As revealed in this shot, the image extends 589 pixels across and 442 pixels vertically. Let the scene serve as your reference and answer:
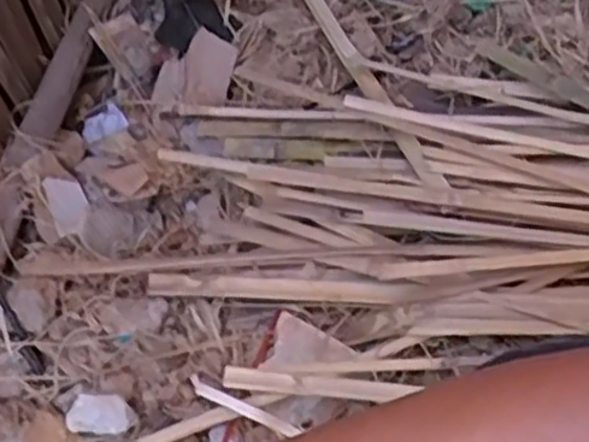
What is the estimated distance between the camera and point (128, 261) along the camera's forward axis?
34.85 inches

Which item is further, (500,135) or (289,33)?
(289,33)

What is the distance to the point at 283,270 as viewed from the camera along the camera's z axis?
86.7 cm

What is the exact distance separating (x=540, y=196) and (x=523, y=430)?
0.60 meters

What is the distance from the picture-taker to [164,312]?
0.86 metres

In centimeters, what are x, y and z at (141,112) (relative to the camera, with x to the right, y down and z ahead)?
(-19.7, -14.0, 104.5)

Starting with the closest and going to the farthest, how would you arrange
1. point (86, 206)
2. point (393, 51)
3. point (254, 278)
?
1. point (254, 278)
2. point (86, 206)
3. point (393, 51)

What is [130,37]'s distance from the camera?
3.700 feet

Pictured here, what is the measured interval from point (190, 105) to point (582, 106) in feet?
1.56

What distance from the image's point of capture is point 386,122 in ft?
2.97

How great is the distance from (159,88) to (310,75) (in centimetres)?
19.8

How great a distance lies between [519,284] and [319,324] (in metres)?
0.21

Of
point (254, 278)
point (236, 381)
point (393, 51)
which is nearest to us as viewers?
point (236, 381)

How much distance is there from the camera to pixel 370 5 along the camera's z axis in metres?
1.10

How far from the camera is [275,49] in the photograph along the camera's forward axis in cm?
109.0

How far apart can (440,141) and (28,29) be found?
0.55 meters

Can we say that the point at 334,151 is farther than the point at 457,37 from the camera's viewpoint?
No

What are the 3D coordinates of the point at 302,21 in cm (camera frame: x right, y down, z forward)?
(1.2, -27.5, 110.4)

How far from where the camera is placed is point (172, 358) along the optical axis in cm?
83.0

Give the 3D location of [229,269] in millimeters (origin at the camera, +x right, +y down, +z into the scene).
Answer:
(-69, 52, 866)

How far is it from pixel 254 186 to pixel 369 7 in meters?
0.36

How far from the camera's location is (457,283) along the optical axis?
82.3 cm

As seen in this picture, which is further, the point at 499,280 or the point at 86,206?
the point at 86,206
